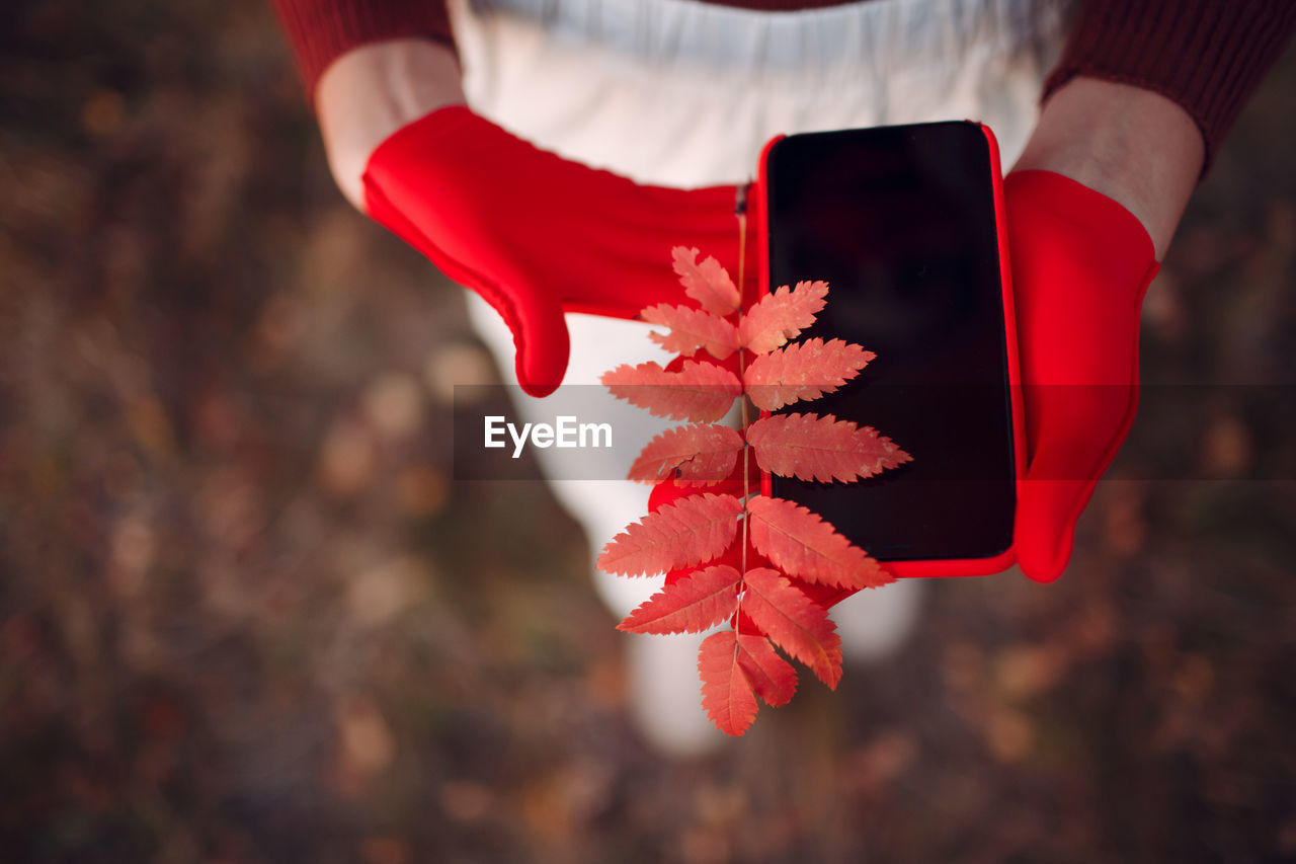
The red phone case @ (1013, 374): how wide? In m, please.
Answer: about 0.081 meters
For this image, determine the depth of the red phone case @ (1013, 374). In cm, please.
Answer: about 27.9 centimeters
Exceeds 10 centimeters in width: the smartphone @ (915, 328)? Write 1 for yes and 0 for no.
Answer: 0
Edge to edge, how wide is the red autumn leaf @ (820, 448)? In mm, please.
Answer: about 19 millimeters
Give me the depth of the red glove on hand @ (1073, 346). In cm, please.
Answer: about 28.7 centimeters
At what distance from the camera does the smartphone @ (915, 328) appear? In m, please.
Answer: about 0.282 meters
